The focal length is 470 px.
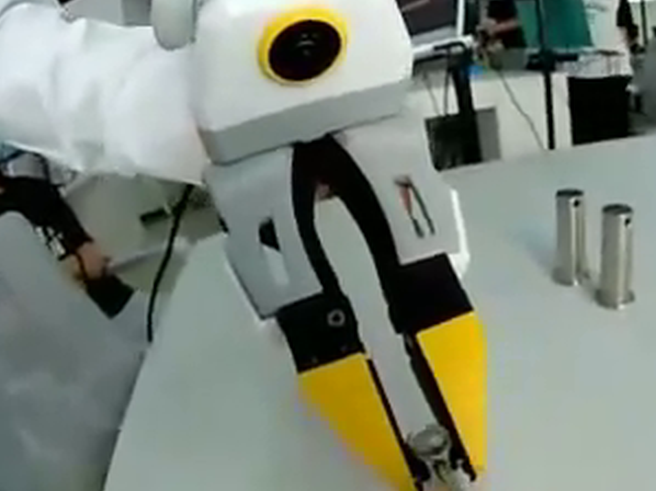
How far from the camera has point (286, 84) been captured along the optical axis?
0.139 m

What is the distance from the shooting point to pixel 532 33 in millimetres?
1727

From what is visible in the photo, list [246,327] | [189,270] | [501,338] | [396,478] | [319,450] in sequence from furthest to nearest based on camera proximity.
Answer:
[189,270] → [246,327] → [501,338] → [319,450] → [396,478]

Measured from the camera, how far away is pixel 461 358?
0.127 metres

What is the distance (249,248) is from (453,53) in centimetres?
61.7

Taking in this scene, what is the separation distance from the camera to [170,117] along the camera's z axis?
210 millimetres

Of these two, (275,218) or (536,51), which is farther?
(536,51)

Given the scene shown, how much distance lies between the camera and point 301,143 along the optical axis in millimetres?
171

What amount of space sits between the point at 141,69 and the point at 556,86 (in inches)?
81.79

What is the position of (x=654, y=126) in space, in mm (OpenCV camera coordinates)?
(1613, -677, 1907)

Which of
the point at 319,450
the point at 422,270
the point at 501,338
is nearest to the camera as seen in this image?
the point at 422,270

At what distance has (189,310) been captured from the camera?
413 mm

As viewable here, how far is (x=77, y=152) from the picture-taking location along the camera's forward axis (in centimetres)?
24.4

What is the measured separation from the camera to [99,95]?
223mm

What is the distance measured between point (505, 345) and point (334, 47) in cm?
19.2

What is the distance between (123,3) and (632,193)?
4.849m

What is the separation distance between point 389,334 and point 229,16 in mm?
221

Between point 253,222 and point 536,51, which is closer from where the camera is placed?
point 253,222

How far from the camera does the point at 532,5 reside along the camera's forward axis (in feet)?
5.375

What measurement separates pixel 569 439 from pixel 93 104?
29.1 centimetres

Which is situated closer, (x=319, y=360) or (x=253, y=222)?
(x=319, y=360)

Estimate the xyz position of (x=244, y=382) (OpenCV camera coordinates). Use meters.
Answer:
(-0.055, 0.084, 0.284)

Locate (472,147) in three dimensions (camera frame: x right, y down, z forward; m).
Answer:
(0.290, -0.206, 0.916)
